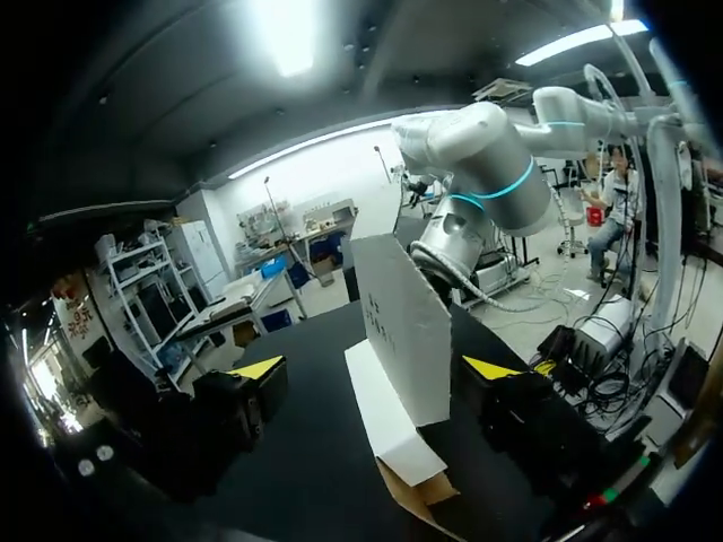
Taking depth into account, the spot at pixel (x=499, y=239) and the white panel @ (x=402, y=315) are 2.40 meters apart.
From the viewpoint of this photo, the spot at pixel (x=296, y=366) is 0.58 meters away.
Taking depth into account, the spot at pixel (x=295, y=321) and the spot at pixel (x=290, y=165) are 3.05 meters apart.
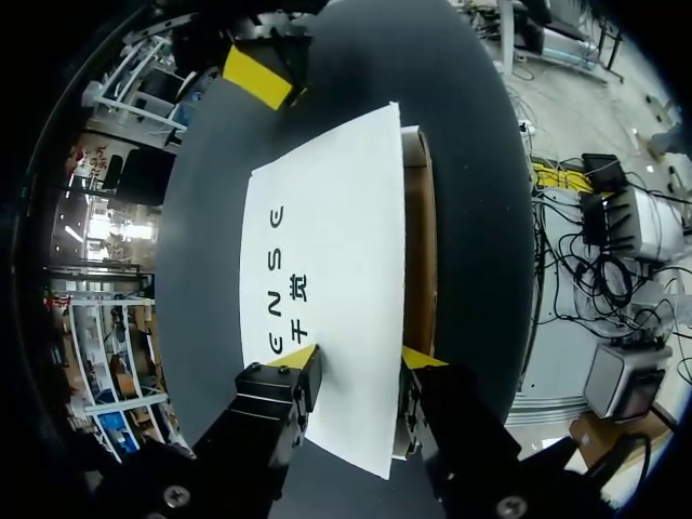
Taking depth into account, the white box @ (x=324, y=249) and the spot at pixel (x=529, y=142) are 1.07 meters apart.
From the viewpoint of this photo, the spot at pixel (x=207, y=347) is 0.27 meters away.
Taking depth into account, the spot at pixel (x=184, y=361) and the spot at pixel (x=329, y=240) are 0.43 meters apart.
